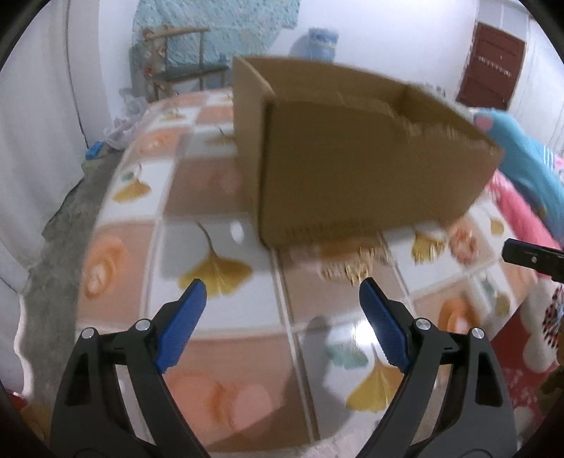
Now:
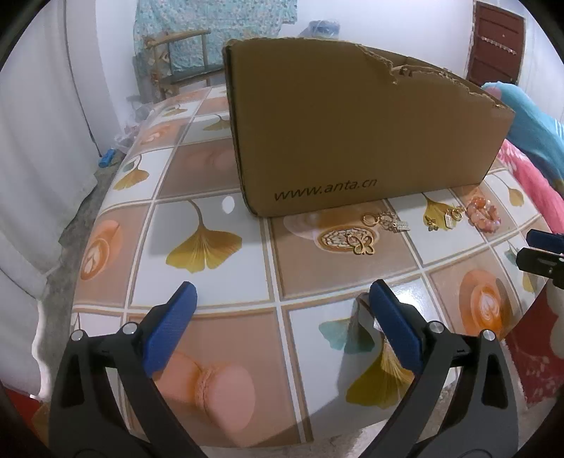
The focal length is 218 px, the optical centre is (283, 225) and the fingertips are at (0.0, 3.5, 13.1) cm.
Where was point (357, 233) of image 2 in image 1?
[354, 265]
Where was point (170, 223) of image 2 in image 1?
[180, 247]
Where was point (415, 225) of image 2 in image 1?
[403, 258]
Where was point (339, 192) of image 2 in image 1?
[342, 229]
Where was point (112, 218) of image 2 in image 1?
[115, 234]
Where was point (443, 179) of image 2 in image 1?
[432, 214]
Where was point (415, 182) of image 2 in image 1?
[406, 218]
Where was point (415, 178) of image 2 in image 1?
[408, 216]
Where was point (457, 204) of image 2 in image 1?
[441, 236]
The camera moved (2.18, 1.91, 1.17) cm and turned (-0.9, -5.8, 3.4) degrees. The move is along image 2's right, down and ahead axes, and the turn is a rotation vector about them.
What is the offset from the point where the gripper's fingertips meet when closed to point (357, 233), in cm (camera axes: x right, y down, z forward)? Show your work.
Match in image 1: (354, 265)
Lens distortion: small
Corrected for the turn = (354, 265) rotated by (0.9, 5.8, -3.4) degrees = (381, 258)
Parallax in y = 258 - 233 = 25 px
Pixels from centre = 258 - 225 = 33 px
Depth = (focal length * move down - pixels from centre * move ahead) / parallax = (218 * 1.91 - 33 * 1.17) / 25 = (416.38 - 38.61) / 25 = 377.77 / 25 = 15.1 cm
Right of the camera: about 5.4 cm
Down from the camera: about 0.6 cm
Offset = (right, down, depth) - fingertips = (5.4, 0.6, 15.1) - (0.0, 3.5, 13.1) = (5.4, -2.9, 2.0) cm
If I closed now, would that point be between the fingertips? no
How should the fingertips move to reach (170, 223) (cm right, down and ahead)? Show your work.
Match in image 1: (180, 247)
Lens distortion: too large to triangulate
Estimated depth: about 14.5 cm
Right of the camera: about -8.3 cm
Down from the camera: about -0.1 cm
Offset = (right, down, depth) - fingertips = (-8.3, -0.1, 14.5) - (0.0, 3.5, 13.1) = (-8.3, -3.6, 1.4) cm
If I closed now, would that point be between the fingertips? no
